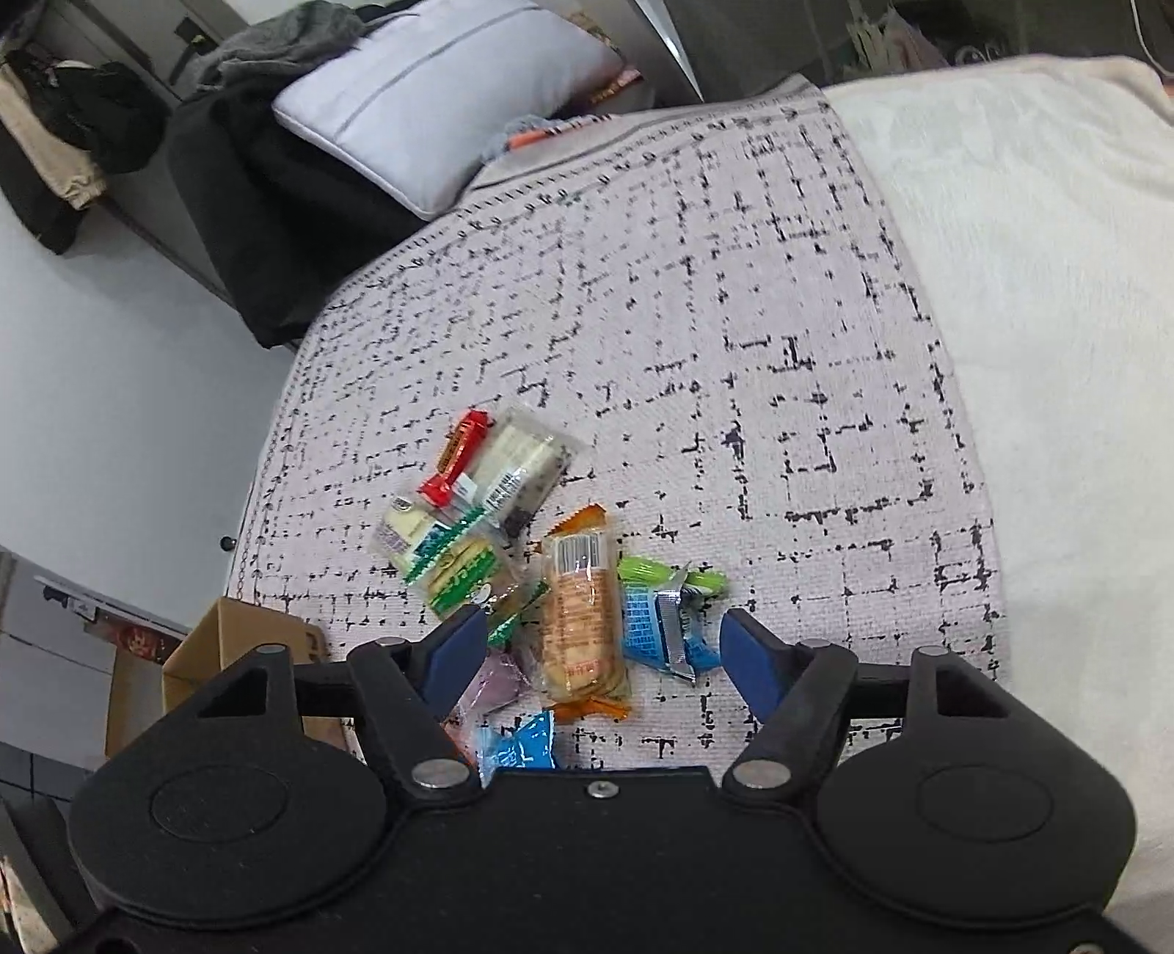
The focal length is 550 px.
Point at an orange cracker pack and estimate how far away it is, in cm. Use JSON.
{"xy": [582, 624], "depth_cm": 24.4}
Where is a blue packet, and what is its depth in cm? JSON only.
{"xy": [656, 635], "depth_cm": 22.3}
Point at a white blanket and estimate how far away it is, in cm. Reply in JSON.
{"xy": [1041, 293], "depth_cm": 21.6}
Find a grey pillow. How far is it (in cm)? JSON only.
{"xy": [439, 96], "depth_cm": 48.9}
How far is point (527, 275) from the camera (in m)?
0.428
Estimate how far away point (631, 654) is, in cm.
23.4
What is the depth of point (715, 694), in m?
0.224
